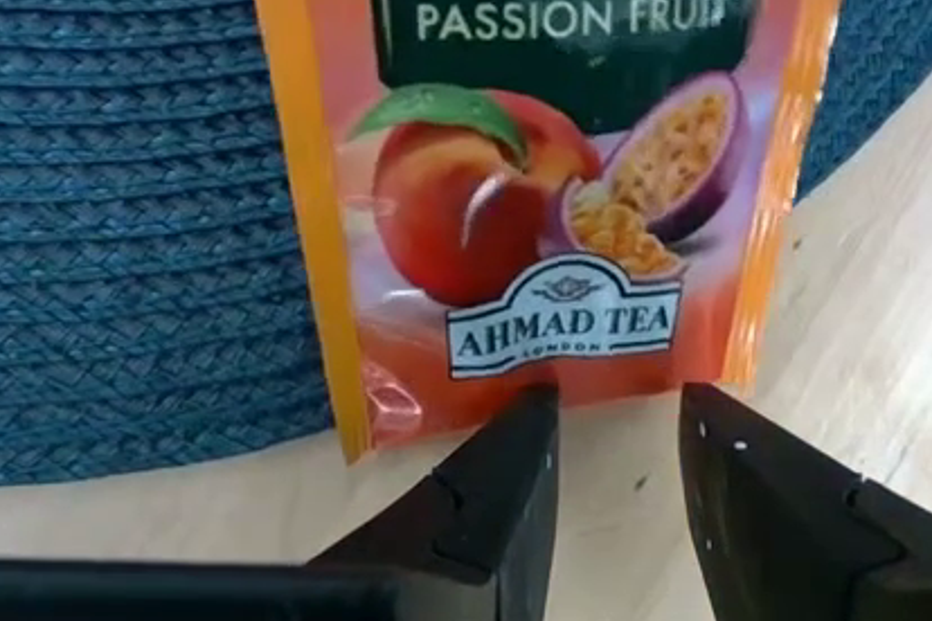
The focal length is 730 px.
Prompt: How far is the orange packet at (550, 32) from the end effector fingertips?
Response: My estimate: 58 millimetres.

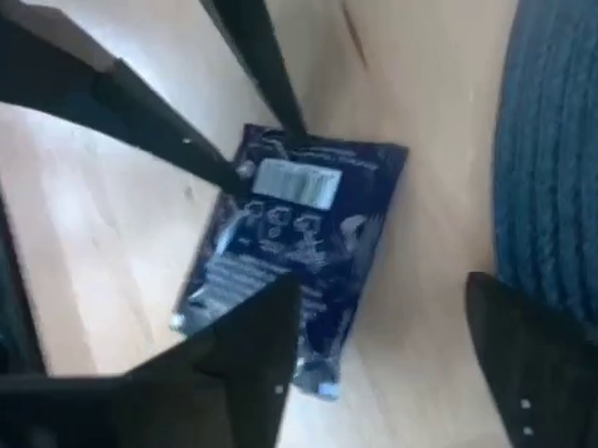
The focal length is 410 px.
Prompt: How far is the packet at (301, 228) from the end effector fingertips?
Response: My estimate: 38 millimetres.

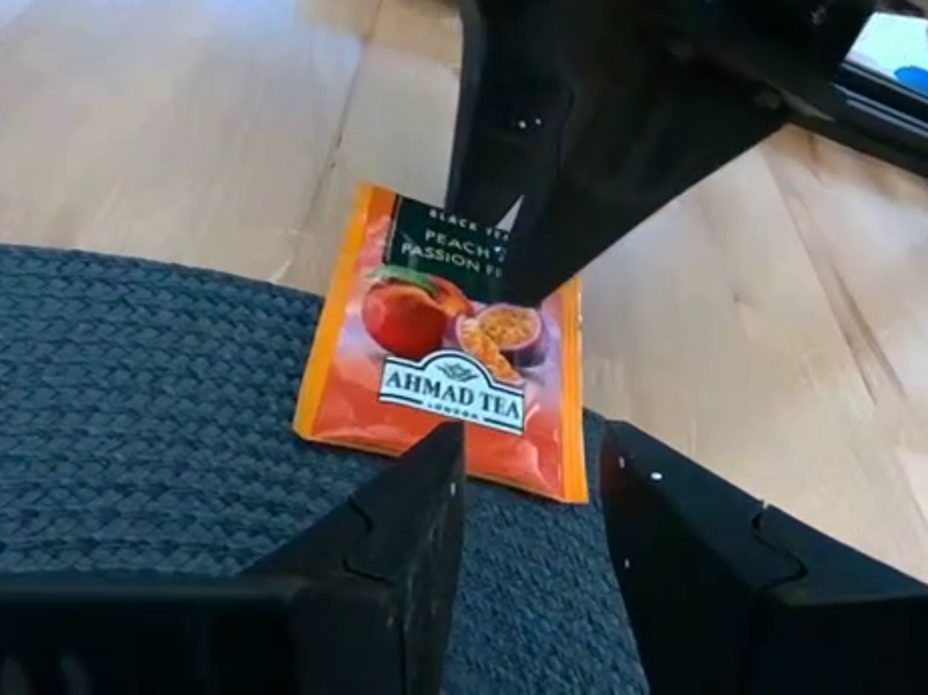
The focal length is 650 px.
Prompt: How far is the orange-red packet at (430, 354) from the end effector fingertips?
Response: My estimate: 50 millimetres.

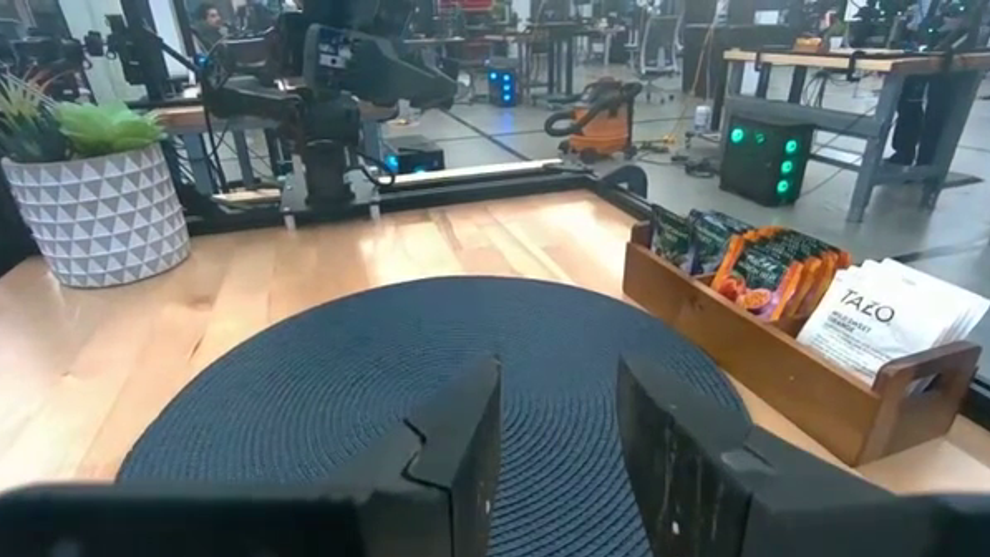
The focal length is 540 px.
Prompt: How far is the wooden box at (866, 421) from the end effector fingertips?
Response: My estimate: 266 millimetres.

